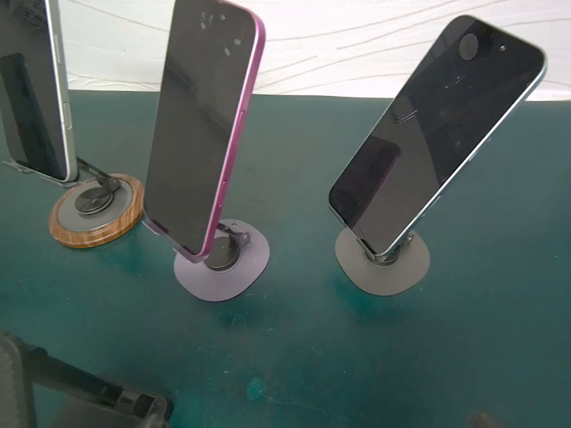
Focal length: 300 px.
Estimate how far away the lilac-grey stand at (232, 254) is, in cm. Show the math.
Physical size ≈ 8.2 cm
Opposite edges: (187, 290), (261, 233)
Size in the image = √((261 - 187)² + (290 - 233)²) = 93 px
Depth = focal length · physical size / size in the image = 300 · 8.2 / 93 = 26.5 cm
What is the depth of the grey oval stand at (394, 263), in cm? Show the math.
Physical size ≈ 8.2 cm
Opposite edges: (338, 261), (429, 265)
Size in the image = √((429 - 338)² + (265 - 261)²) = 91 px
Depth = focal length · physical size / size in the image = 300 · 8.2 / 91 = 27.0 cm
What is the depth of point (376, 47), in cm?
41.5
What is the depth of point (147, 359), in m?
0.23
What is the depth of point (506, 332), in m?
0.24
